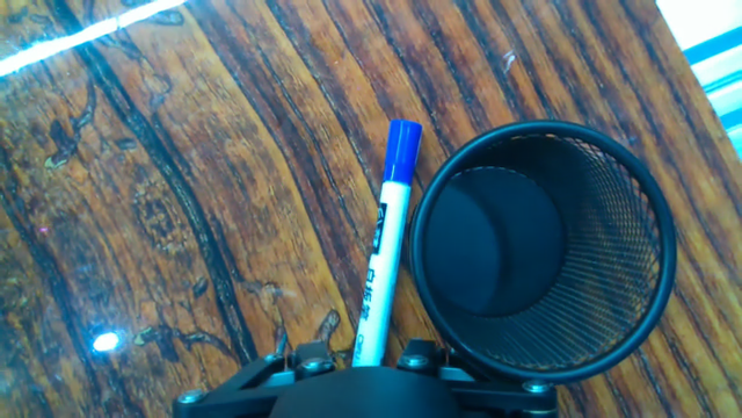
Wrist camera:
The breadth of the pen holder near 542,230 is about 91 millimeters.
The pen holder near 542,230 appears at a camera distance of 272 millimeters.
